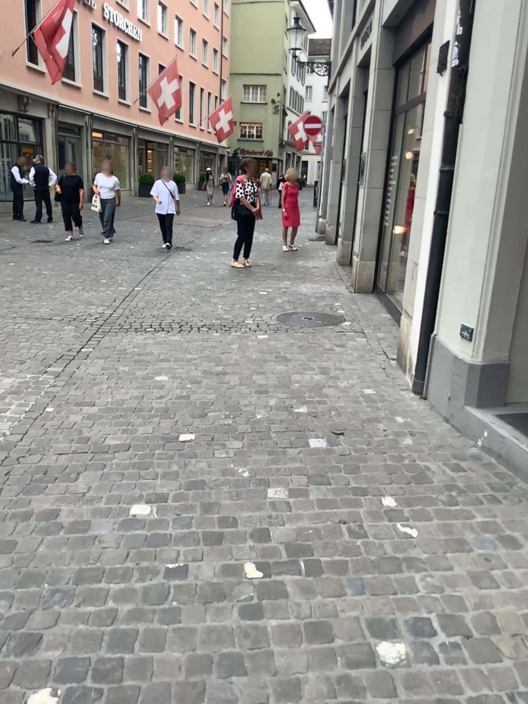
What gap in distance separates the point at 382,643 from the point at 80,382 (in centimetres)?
285

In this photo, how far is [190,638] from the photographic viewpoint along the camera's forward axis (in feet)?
5.92

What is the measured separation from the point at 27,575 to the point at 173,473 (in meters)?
0.87

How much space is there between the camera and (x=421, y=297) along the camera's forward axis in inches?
153

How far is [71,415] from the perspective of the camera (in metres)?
3.47

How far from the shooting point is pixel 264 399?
12.5 ft

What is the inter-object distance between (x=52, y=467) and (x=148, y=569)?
979 millimetres

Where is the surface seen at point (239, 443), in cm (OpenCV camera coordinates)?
(-13, 54, 318)

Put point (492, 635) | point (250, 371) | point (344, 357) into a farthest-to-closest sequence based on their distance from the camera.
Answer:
point (344, 357), point (250, 371), point (492, 635)

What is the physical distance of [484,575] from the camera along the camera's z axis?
6.88 feet

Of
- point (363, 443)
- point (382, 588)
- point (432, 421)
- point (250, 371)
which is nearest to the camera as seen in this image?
point (382, 588)

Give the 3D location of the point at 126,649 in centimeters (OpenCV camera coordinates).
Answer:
(-41, 92, 176)

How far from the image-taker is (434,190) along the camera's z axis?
3.63 meters

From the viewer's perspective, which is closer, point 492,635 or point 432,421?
point 492,635

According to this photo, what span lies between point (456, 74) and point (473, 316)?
4.70 ft

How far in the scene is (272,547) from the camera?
7.36 ft

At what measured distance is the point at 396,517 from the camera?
8.03 feet

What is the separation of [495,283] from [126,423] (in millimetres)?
2162

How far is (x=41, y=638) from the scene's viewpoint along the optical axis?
1.80m

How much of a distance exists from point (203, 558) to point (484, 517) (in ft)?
3.89

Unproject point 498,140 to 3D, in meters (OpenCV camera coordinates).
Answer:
(1.15, -1.00, 2.87)

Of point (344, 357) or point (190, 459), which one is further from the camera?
point (344, 357)
